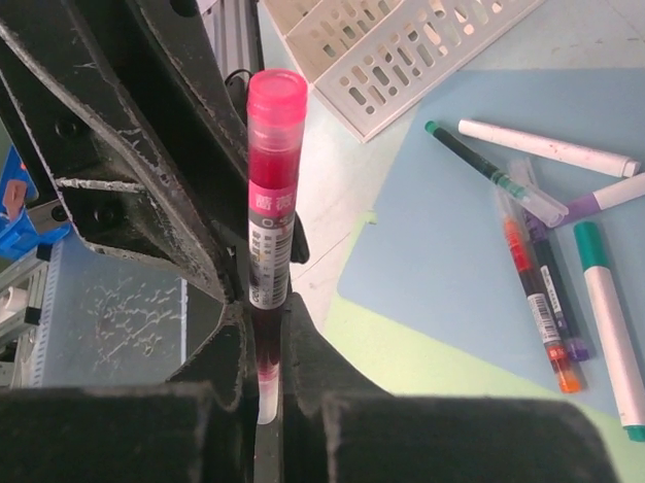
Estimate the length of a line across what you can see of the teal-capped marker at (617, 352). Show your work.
Physical size: about 12.2 cm
Opposite edges: (580, 222), (643, 441)
Apparent size = sqrt((643 - 580)^2 + (441 - 222)^2) = 228 px
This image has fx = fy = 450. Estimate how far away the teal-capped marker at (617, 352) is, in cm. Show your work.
Distance from the camera = focal length * physical size / apparent size = 450 * 12.2 / 228 = 24.1 cm
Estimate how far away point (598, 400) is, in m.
0.240
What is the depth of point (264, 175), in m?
0.081
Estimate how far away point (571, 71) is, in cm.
31.6
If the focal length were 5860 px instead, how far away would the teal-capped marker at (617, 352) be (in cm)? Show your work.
Distance from the camera = focal length * physical size / apparent size = 5860 * 12.2 / 228 = 313.6 cm
